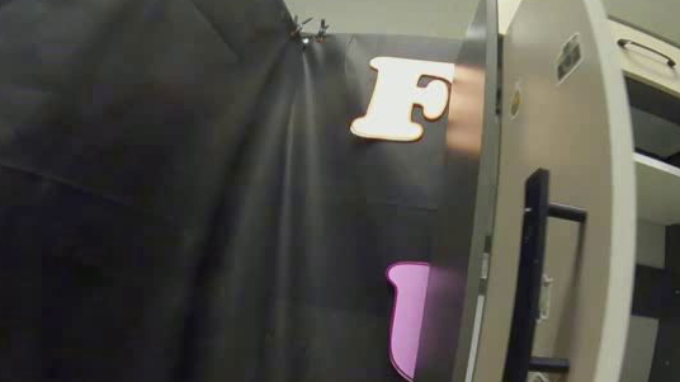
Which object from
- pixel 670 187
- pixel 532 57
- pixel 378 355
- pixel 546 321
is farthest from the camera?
pixel 378 355

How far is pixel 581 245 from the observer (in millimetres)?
204

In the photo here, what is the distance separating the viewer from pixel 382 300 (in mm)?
848

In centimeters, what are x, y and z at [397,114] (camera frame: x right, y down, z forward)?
(14.3, -23.1, 104.4)

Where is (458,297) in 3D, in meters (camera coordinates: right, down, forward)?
(0.123, 0.122, 0.392)

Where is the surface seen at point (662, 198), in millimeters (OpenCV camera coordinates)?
(554, -30, 551)

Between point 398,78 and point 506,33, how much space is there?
24.31 inches

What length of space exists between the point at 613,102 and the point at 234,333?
770 mm

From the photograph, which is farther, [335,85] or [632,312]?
[335,85]

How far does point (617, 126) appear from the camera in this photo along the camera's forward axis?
0.191 metres

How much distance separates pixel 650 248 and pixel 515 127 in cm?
54.7

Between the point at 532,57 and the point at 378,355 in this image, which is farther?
the point at 378,355

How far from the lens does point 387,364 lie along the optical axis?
2.606 feet

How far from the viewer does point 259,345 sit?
2.610 feet

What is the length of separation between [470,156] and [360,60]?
2.483 feet

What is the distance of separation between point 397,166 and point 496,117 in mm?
527

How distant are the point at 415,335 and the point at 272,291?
0.331 metres

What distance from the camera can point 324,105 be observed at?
1.062 meters

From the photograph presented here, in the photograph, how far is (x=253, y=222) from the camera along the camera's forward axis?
855mm

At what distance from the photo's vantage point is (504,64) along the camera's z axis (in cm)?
47.6

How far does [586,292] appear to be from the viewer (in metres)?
0.185

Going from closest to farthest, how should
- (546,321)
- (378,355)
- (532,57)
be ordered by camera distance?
(546,321) < (532,57) < (378,355)

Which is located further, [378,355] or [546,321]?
[378,355]
